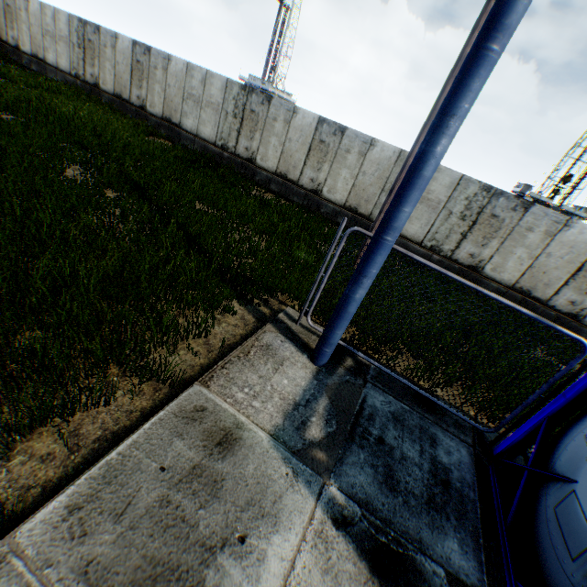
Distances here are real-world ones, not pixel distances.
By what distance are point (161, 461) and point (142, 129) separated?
55.5 feet

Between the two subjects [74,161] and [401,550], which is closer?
[401,550]

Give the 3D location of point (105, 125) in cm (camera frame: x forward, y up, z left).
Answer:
(1302, 746, 832)

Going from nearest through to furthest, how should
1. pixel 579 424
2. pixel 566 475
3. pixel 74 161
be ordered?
pixel 566 475 → pixel 579 424 → pixel 74 161

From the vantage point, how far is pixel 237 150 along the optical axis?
14336 millimetres

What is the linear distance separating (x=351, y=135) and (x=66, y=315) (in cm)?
1176

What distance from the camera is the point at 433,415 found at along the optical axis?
192 inches

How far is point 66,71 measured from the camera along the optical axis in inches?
686

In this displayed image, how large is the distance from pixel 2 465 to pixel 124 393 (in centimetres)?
112

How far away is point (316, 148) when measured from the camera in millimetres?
12672

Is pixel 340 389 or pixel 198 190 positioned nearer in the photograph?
pixel 340 389

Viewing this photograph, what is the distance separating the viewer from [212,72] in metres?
13.6

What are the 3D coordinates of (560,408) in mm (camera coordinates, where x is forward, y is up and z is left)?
(3811, -1494, -3471)

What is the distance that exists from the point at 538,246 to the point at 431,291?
4.65 meters

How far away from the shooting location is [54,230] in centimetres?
492

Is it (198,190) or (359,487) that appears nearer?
(359,487)

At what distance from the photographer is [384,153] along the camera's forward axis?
11.6 meters

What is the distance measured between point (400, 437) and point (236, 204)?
27.7 ft

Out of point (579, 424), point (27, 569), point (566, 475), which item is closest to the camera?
point (27, 569)

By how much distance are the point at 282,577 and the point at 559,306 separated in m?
13.0

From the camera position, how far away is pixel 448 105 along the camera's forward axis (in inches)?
120

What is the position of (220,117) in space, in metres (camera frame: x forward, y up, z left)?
(14.15, 8.47, 3.52)

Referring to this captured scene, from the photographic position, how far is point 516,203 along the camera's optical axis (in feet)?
33.9
